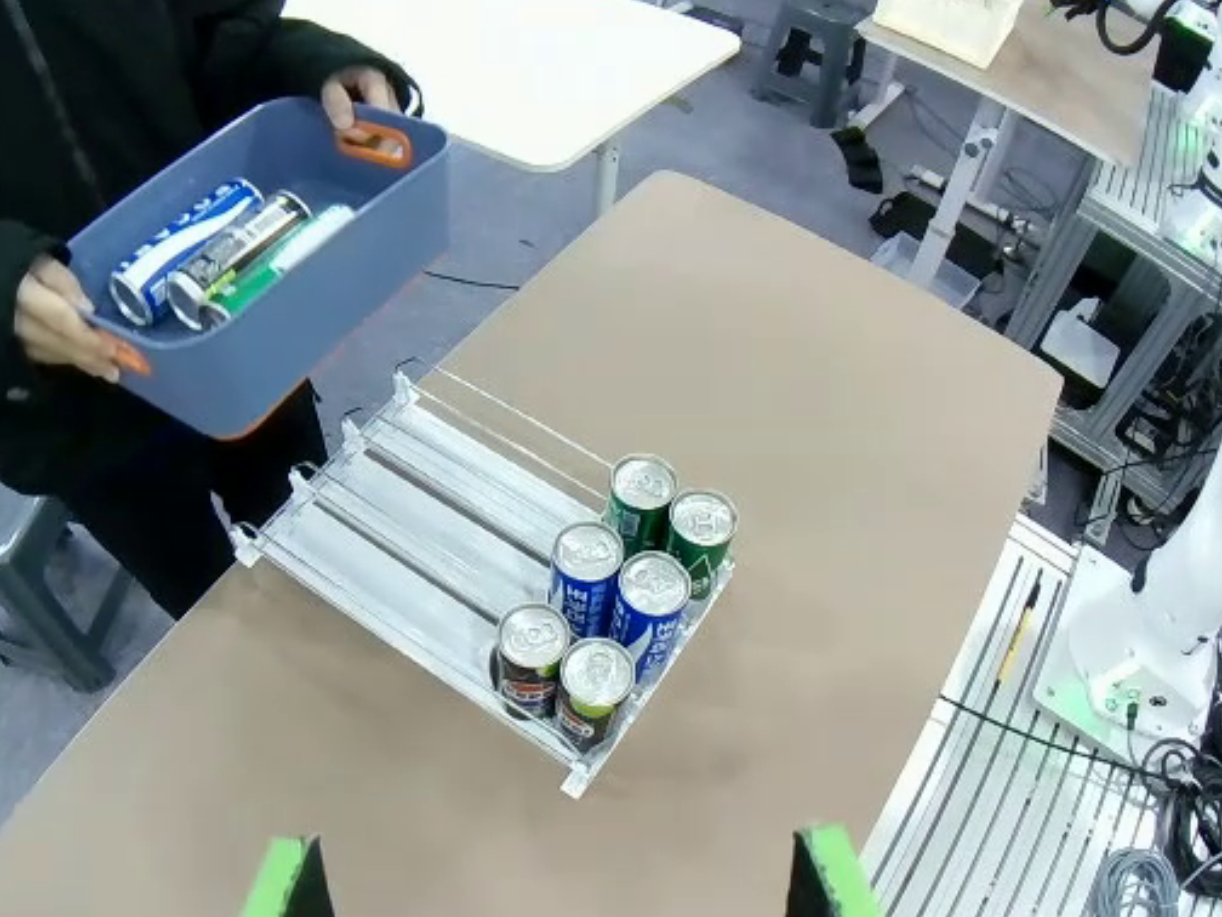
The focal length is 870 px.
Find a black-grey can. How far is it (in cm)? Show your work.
Pixel: (534, 631)
Opposite edges: (497, 655), (559, 663)
Apparent span = √((559 - 497)² + (663 - 655)²) = 63 px
Physical span ≈ 4.4 cm
Depth = focal length × physical span / apparent span = 870 × 4.4 / 63 = 60.8 cm
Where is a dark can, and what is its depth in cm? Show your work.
Pixel: (597, 668)
Opposite edges: (560, 678), (618, 708)
Apparent span = √((618 - 560)² + (708 - 678)²) = 65 px
Physical span ≈ 4.5 cm
Depth = focal length × physical span / apparent span = 870 × 4.5 / 65 = 60.2 cm
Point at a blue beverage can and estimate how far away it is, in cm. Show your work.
Pixel: (587, 551)
Opposite edges: (550, 578), (615, 582)
Apparent span = √((615 - 550)² + (582 - 578)²) = 65 px
Physical span ≈ 4.7 cm
Depth = focal length × physical span / apparent span = 870 × 4.7 / 65 = 62.9 cm
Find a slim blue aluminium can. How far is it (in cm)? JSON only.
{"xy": [139, 280], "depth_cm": 56.4}
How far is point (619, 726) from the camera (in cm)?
67.9
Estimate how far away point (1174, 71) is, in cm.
172.2
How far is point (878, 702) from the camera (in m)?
0.729
